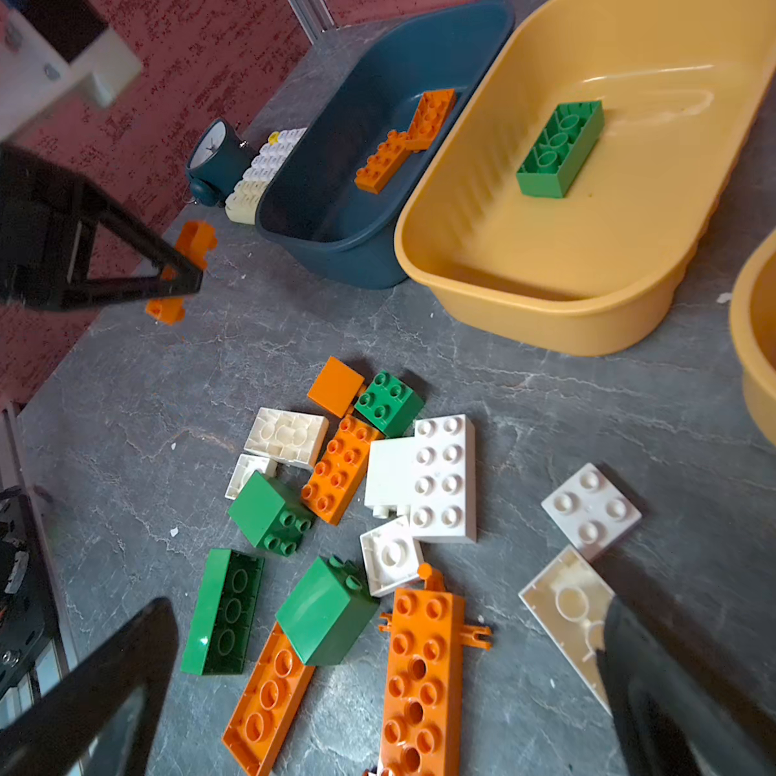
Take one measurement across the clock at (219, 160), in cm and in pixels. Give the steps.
Physical size ≈ 9.1 cm
Edges: (195, 197), (236, 135)
Size in pixels = √((236 - 195)² + (197 - 135)²) = 74 px
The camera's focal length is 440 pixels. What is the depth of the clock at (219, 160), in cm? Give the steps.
Depth = focal length × physical size / size in pixels = 440 × 9.1 / 74 = 54.1 cm
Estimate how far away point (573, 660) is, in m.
0.176
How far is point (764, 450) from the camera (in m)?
0.193
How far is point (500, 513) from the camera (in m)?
0.236
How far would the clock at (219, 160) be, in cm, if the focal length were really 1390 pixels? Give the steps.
Depth = focal length × physical size / size in pixels = 1390 × 9.1 / 74 = 170.9 cm
